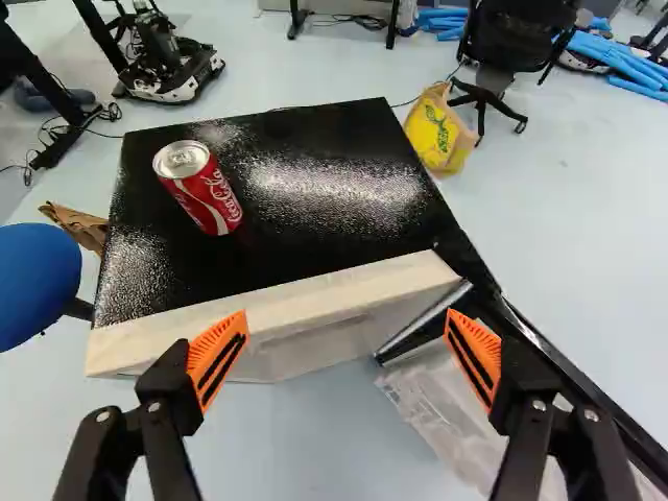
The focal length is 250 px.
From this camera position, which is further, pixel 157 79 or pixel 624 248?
pixel 157 79

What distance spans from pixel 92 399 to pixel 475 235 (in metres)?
1.830

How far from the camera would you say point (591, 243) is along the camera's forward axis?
134.5cm

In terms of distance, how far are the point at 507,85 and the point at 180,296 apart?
7.095 ft

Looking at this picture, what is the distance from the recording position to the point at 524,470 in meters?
0.081

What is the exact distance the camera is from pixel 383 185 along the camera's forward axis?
1.244ft

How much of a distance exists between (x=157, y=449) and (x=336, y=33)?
304.4 cm

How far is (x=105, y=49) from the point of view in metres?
1.555

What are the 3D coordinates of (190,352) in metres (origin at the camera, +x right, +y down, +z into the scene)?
(-0.081, 0.048, 0.131)

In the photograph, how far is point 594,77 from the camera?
2.168 m

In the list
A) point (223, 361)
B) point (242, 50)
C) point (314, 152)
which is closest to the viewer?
point (223, 361)

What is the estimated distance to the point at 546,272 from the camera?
4.093 feet

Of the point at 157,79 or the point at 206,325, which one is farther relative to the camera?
the point at 157,79

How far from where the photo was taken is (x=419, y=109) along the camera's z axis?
1.481 m

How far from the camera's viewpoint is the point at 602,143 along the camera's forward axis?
1.736 m

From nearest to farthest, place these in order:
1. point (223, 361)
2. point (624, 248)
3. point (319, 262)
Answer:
point (223, 361), point (319, 262), point (624, 248)

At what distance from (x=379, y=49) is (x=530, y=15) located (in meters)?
1.341

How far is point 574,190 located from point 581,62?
1562 millimetres

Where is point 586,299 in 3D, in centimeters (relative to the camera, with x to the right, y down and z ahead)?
(117.6, 18.5, 119.1)

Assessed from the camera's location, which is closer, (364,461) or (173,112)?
(364,461)

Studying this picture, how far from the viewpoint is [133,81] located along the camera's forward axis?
1.627 m

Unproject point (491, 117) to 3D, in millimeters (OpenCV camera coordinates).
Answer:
(1073, -1048, 1805)

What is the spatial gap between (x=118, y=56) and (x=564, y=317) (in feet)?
10.151
